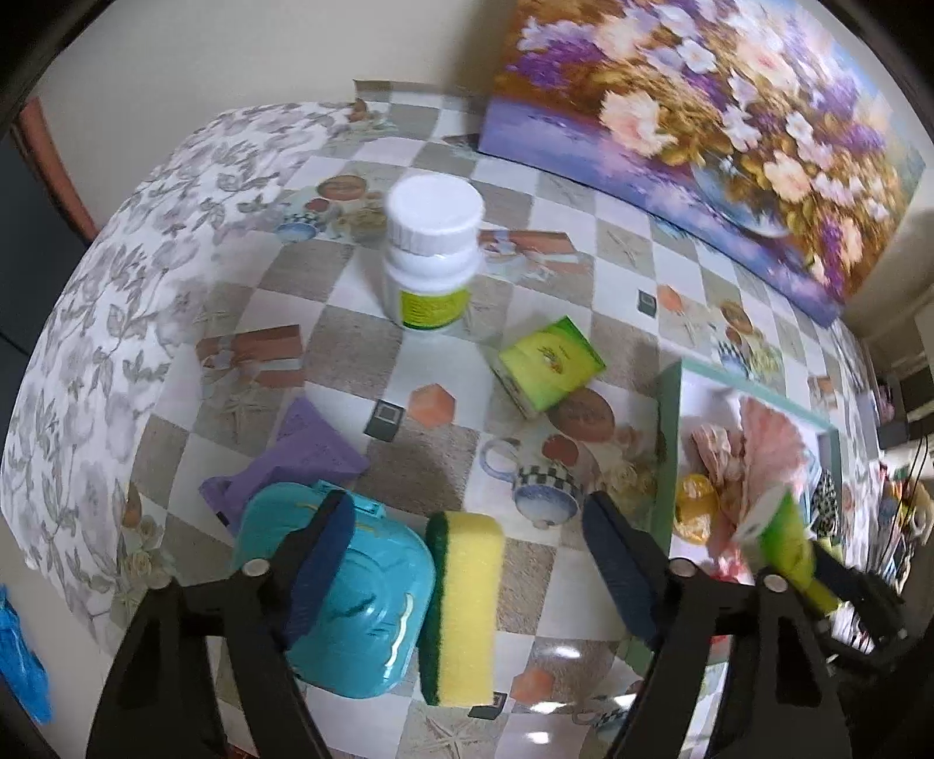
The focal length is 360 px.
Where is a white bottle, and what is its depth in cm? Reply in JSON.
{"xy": [431, 251], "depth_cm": 16.5}
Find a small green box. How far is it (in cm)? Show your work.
Pixel: (549, 365)
Endpoints: (530, 334), (568, 394)
Span in pixels = √((568 - 530)² + (394 - 334)²) = 71 px
Physical span ≈ 4.7 cm
Distance = focal length × physical span / span in pixels = 360 × 4.7 / 71 = 23.8 cm
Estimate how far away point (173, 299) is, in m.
0.233
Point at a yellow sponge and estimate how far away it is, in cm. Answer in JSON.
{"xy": [464, 607], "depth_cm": 13.3}
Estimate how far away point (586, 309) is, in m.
0.274
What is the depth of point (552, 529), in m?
0.216
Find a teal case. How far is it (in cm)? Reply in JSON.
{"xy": [356, 595], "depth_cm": 11.3}
